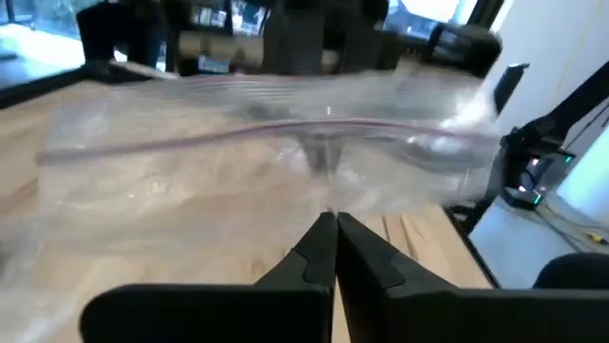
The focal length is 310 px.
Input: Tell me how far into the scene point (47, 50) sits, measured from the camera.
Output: about 2903 millimetres
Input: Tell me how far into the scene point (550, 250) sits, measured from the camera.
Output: about 2076 millimetres
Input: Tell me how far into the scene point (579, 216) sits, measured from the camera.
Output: about 2736 millimetres
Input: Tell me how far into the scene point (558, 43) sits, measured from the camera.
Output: about 2501 millimetres
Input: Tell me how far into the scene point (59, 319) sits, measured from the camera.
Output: about 238 millimetres
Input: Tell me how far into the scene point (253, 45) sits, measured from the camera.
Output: about 170 millimetres
